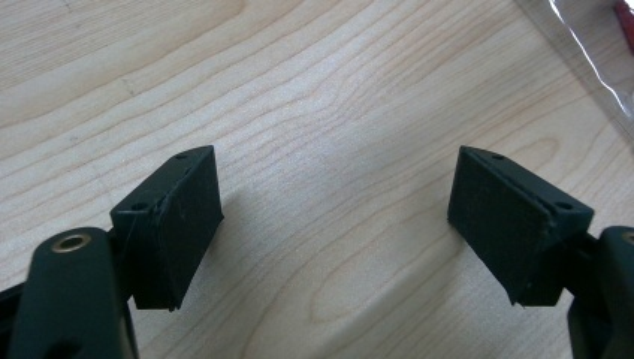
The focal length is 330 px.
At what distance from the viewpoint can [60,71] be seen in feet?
0.41

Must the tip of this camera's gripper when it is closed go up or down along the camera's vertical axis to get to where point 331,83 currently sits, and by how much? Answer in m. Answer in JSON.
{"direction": "up", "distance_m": 0.032}

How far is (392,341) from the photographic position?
0.09 metres

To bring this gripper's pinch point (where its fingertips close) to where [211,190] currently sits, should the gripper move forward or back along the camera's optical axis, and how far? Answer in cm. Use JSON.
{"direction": "back", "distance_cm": 2.2}

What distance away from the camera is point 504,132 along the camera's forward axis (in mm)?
117

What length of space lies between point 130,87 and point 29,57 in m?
0.04

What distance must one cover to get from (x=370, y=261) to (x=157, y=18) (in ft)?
0.43

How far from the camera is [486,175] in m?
0.08

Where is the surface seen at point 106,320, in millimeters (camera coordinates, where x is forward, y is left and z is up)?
(44, 29, -19)

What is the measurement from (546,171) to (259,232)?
99mm

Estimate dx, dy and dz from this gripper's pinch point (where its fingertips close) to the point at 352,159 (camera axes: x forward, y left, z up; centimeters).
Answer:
(0.3, -0.7, 0.2)

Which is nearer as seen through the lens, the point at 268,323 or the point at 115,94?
the point at 268,323

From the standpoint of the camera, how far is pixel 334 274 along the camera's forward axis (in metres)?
0.10

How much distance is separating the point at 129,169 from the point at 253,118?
4.5 centimetres

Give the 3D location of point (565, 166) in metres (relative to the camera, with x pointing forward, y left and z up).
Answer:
(0.112, -0.086, 0.005)

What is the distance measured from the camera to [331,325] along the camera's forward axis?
90 millimetres

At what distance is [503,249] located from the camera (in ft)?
0.24

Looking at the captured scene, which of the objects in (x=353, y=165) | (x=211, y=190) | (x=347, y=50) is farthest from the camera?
(x=347, y=50)

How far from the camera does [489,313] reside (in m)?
0.09

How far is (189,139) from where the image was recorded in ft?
0.37

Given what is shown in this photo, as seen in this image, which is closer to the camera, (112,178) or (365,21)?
(112,178)

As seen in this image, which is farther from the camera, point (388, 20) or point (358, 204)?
point (388, 20)

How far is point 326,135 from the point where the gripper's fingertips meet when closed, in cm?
1.3

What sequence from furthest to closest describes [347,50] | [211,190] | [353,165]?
[347,50] > [353,165] > [211,190]

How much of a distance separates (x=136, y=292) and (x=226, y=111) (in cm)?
7.2

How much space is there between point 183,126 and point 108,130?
0.085 feet

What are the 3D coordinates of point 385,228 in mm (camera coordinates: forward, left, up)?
(101, -21, -15)
